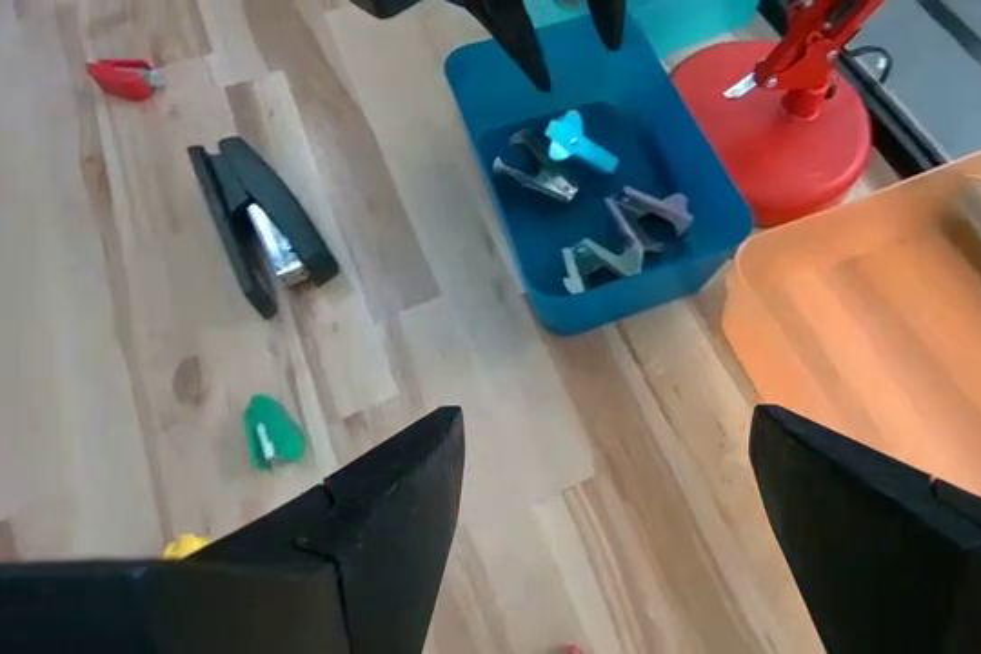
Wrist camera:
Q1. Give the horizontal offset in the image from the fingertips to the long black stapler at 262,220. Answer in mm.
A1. For the long black stapler at 262,220: 194 mm left.

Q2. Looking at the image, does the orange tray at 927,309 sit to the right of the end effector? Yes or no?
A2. Yes

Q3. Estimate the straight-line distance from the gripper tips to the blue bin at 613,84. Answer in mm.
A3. 363 mm from the fingertips.

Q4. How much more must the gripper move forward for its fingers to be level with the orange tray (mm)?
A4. Close to 246 mm.

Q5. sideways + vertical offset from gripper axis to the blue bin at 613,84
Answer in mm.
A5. In the end effector's frame, pointing the fingers straight at the blue bin at 613,84 calls for a shift of 25 mm right and 71 mm up.

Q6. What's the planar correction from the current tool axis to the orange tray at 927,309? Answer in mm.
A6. Aligning the claw with the orange tray at 927,309 in the gripper frame takes 214 mm right and 60 mm down.

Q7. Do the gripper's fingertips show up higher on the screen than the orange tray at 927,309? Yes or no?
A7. No.

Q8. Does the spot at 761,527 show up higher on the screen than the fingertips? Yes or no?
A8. No.

